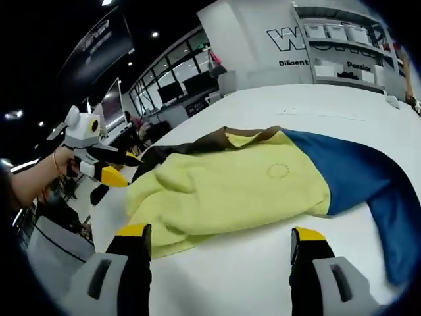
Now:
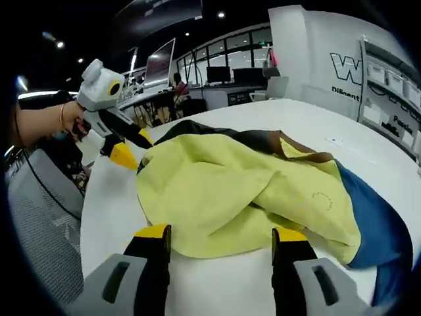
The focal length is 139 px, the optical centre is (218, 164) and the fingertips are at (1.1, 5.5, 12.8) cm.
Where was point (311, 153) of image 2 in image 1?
[258, 134]
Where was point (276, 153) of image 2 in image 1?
[227, 147]
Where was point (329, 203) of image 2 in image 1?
[286, 170]
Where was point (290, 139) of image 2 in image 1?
[236, 130]
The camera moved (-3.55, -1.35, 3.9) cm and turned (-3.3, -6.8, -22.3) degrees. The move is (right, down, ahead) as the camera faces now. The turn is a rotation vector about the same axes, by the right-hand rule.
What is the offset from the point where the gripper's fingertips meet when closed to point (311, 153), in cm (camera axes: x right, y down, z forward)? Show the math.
Same point in image 1: (258, 134)
Lens distortion: too large to triangulate
Depth by eye ≈ 20.5 cm
Right of the camera ≈ 16.4 cm
Down from the camera ≈ -2.0 cm
From the fingertips = (right, down, depth) − fingertips = (16.4, -2.0, 20.5) − (1.1, 5.5, 12.8) = (15.3, -7.5, 7.7) cm
Is that point where the fingertips would close? no
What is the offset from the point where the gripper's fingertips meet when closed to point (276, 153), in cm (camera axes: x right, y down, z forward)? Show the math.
Same point in image 1: (227, 147)
Lens distortion: too large to triangulate
Depth by eye ≈ 23.5 cm
Right of the camera ≈ 10.5 cm
Down from the camera ≈ -2.1 cm
From the fingertips = (right, down, depth) − fingertips = (10.5, -2.1, 23.5) − (1.1, 5.5, 12.8) = (9.4, -7.6, 10.7) cm
Is that point where the fingertips would close? no
